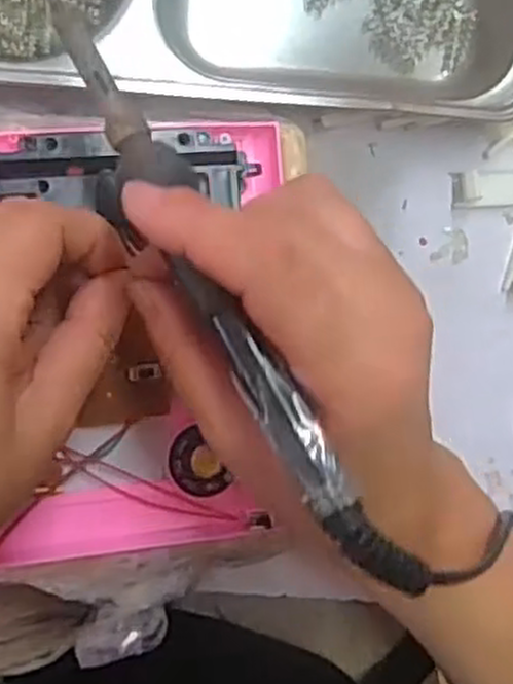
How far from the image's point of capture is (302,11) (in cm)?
36.0

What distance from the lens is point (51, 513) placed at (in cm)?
32.4

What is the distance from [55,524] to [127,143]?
6.37 inches

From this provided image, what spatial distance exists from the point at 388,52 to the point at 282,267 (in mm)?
200

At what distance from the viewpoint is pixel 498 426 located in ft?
1.29

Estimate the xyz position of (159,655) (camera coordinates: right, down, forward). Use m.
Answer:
(-0.050, 0.158, 0.441)

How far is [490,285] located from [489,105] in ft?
0.28

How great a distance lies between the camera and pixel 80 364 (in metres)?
0.25

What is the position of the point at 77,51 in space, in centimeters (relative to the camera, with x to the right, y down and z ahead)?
(-5.5, -8.9, 23.9)

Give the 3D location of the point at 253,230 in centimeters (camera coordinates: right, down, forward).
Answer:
(-0.1, -3.0, 21.0)

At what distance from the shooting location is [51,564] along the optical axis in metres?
0.33

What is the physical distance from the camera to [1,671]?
413 millimetres

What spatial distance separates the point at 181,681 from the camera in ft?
1.45

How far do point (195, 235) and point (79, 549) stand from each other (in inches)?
6.55

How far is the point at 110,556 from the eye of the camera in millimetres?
330

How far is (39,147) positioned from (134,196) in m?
0.10

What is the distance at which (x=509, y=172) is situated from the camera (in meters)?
0.38
